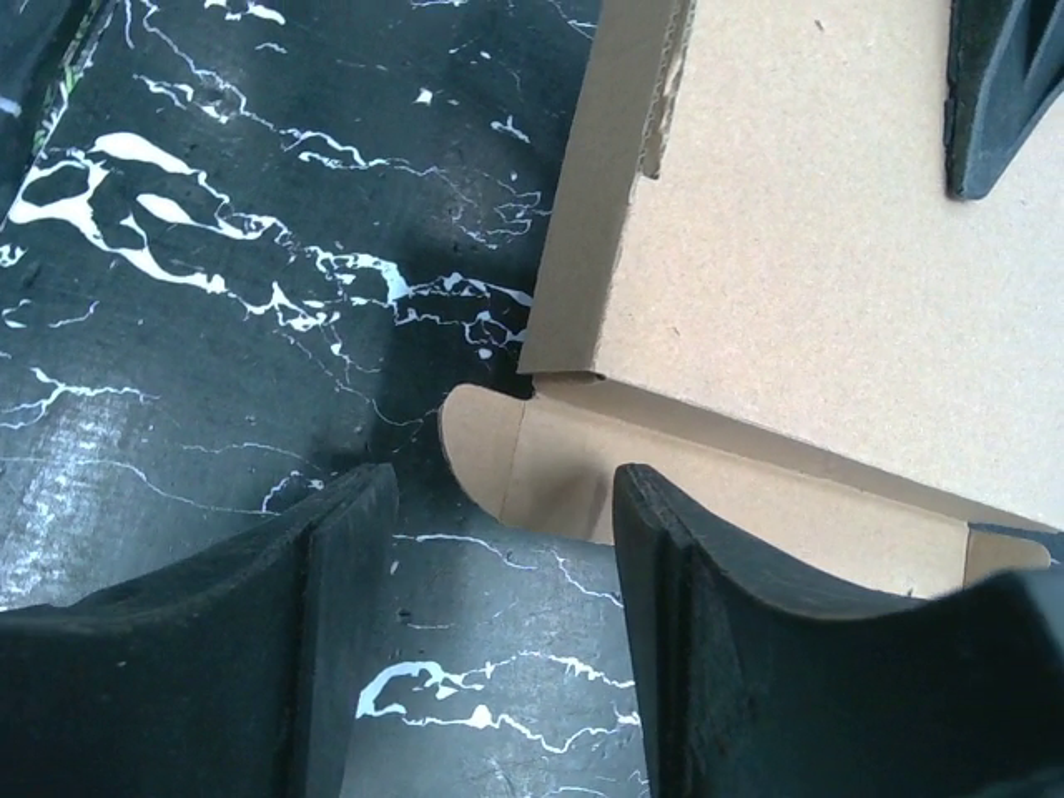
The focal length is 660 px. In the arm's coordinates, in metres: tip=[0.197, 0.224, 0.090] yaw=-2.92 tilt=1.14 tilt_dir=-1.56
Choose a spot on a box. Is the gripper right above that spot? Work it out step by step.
Box: at (773, 320)
Spot straight below the gripper: (497, 478)
Offset right in the image: about 0.048 m
Offset up in the image: about 0.032 m
Image right, in the arm's axes = (cos(yaw), sin(yaw)) = (cos(-2.92), sin(-2.92)) = (-0.976, -0.220)
Image up, in the arm's axes = (-sin(yaw), cos(yaw)) = (0.220, -0.976)
Move = offset right * image right + offset up * image up = 0.048 * (-0.976, -0.220) + 0.032 * (0.220, -0.976) = (-0.040, -0.042) m
Target = tip + move = (0.197, 0.224) + (-0.040, -0.042) = (0.157, 0.182) m
Length of the move = sqrt((-0.040)^2 + (-0.042)^2) = 0.058 m
Lined up (within 0.02 m)? 0.058 >= 0.02, so no
